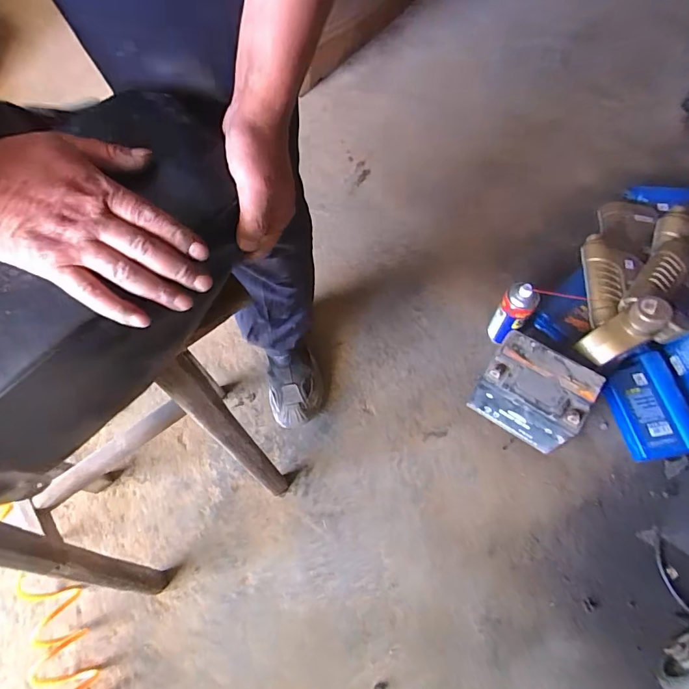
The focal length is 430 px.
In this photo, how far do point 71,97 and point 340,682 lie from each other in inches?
77.11

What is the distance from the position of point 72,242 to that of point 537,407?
0.72 m

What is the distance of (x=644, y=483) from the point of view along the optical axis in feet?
2.78

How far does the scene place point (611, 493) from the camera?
854 millimetres

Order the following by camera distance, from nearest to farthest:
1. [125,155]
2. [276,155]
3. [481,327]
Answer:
[125,155]
[276,155]
[481,327]

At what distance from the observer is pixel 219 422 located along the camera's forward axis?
0.58 metres

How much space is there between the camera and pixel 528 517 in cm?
82.1

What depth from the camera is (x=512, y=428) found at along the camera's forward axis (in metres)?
0.87

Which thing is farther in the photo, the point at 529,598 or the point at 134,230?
the point at 529,598

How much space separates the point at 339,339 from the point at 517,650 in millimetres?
666

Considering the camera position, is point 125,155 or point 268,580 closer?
point 125,155

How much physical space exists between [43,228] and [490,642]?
861 mm

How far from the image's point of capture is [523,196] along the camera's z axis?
1369mm

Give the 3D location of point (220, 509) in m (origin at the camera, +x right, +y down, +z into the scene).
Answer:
(-0.243, 0.325, 0.849)

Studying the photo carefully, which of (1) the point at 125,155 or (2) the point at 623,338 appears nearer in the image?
(1) the point at 125,155

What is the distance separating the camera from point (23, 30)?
4.919 feet

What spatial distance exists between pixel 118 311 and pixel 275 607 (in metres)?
0.68

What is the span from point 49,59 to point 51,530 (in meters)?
1.72

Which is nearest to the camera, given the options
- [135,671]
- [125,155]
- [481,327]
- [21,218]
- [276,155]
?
[21,218]

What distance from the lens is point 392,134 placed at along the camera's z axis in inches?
63.98

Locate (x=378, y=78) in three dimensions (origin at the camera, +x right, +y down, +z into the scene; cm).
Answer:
(13.4, -104.5, 169.6)

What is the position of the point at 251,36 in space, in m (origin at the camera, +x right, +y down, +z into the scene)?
(-0.075, -0.249, 0.349)

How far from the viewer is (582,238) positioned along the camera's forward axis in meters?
1.07
